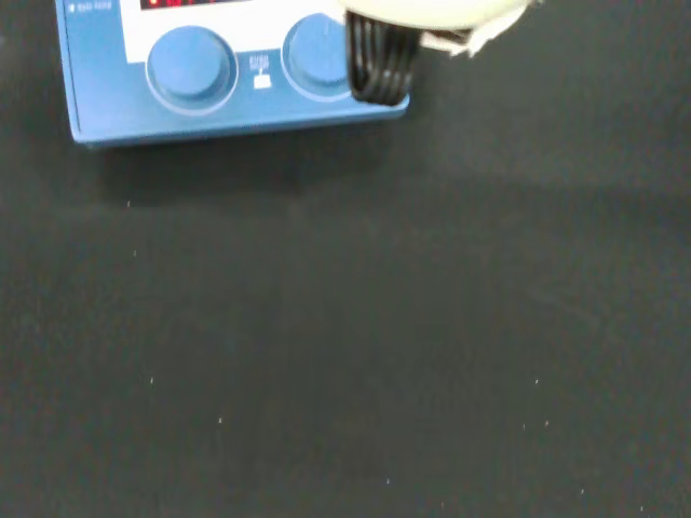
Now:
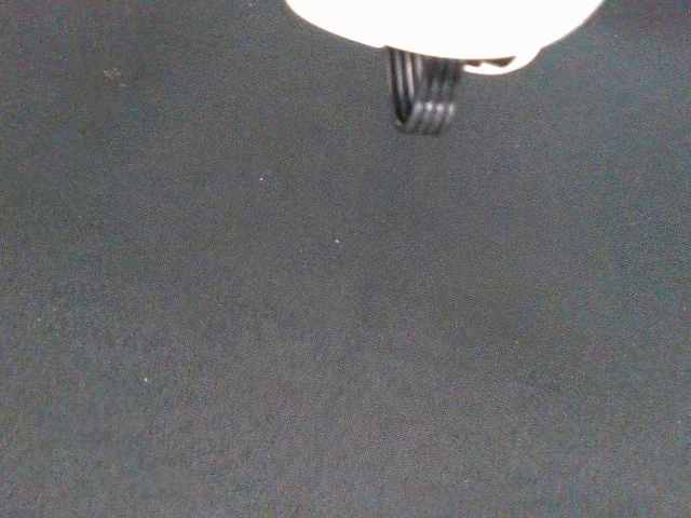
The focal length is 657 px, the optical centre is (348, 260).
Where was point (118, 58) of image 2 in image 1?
[26, 312]
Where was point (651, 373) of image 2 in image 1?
[510, 494]
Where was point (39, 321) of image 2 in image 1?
out of view
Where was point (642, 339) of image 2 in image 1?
[494, 463]
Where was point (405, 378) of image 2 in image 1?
out of view
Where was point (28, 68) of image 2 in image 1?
out of view
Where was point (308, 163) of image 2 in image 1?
[186, 365]
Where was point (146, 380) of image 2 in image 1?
out of view
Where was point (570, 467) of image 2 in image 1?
out of view
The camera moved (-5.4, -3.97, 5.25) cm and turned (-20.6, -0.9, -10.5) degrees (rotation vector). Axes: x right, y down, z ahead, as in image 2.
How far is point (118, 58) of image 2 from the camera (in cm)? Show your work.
In image 1: (26, 312)
Lens distortion: small
Corrected for the turn = (26, 312) rotated by (20.6, 0.9, 10.5) degrees = (40, 9)
Disparity in x = 40 - 118 = -78 px
Pixels from centre = 40 - 348 = -308 px
Depth = (focal length × move right - pixels from centre × move ahead) / disparity = (657 × (-5.4) - (-308) × 5.25) / (-78) = (-3547.8 - (-1617)) / (-78) = -1930.8 / (-78) = 24.8 cm
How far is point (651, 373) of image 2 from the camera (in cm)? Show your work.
In image 1: (510, 494)
Lens distortion: small
Corrected for the turn = (510, 494) rotated by (20.6, 0.9, 10.5) degrees = (488, 275)
Disparity in x = 488 - 651 = -163 px
Pixels from centre = 488 - 348 = 140 px
Depth = (focal length × move right - pixels from centre × move ahead) / disparity = (657 × (-5.4) - 140 × 5.25) / (-163) = (-3547.8 - 735) / (-163) = -4282.8 / (-163) = 26.3 cm
